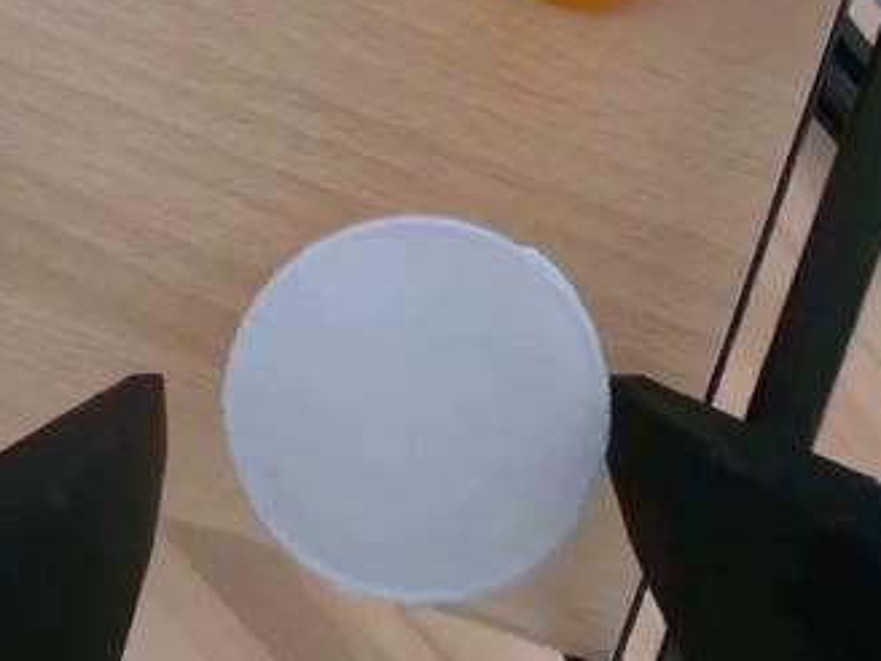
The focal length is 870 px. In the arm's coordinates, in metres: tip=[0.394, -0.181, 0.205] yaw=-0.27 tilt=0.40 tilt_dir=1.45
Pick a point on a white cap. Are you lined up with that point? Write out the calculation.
White cap: pixel (417, 399)
Spot straight below the gripper: (396, 405)
Offset right in the picture ≈ 0.002 m
Offset up in the picture ≈ 0.001 m
Picture right, in the arm's axes = (cos(yaw), sin(yaw)) = (cos(-0.27), sin(-0.27)) = (0.964, -0.267)
Picture up, in the arm's axes = (-sin(yaw), cos(yaw)) = (0.267, 0.964)
Move = offset right × picture right + offset up × picture up = 0.002 × (0.964, -0.267) + 0.001 × (0.267, 0.964) = (0.002, 0.000) m
Goal = tip + move = (0.394, -0.181) + (0.002, 0.000) = (0.396, -0.181) m
Distance to move = √(0.002² + 0.000²) = 0.002 m
Lined up (within 0.02 m)? 0.002 < 0.02, so yes
